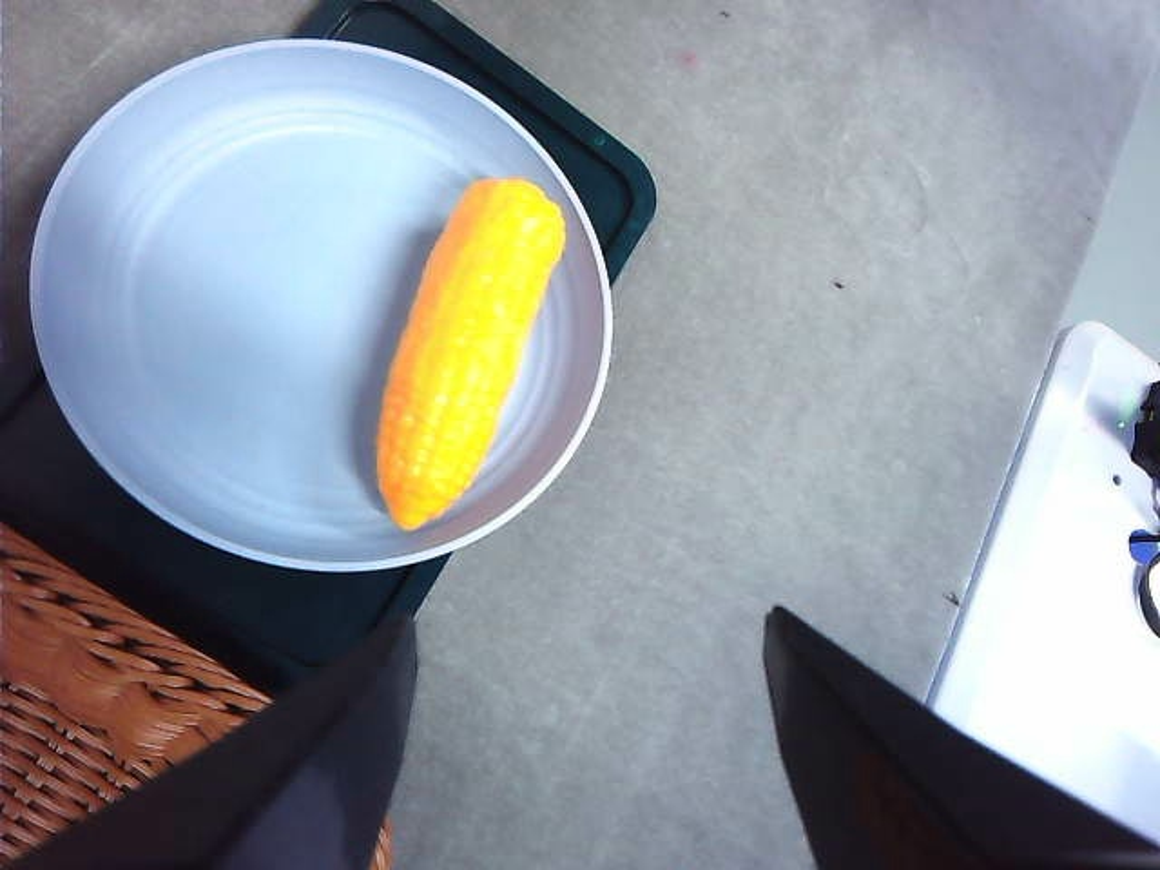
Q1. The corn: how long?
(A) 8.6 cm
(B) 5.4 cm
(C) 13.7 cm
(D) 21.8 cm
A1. (C) 13.7 cm

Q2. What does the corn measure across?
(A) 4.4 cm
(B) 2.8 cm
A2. (A) 4.4 cm

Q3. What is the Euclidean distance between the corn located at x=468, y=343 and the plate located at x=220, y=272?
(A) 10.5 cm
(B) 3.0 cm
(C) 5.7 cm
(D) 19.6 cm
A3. (A) 10.5 cm

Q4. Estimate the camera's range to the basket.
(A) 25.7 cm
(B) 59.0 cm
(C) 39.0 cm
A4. (A) 25.7 cm

